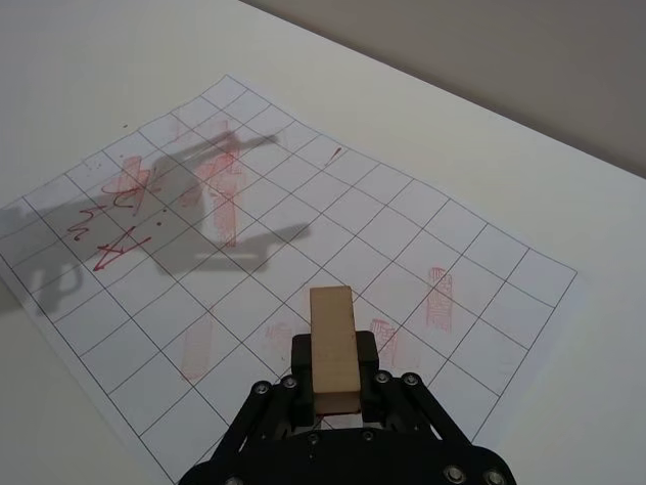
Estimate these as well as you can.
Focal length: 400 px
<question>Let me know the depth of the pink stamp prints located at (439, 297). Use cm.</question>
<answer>~19.7cm</answer>
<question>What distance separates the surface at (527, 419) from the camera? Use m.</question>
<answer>~0.166m</answer>
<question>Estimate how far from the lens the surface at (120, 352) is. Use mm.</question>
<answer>~191mm</answer>
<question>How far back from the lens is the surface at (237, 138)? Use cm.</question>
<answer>~26.2cm</answer>
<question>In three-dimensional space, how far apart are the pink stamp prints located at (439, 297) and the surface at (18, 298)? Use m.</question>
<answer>~0.218m</answer>
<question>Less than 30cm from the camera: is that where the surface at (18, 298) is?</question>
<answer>yep</answer>
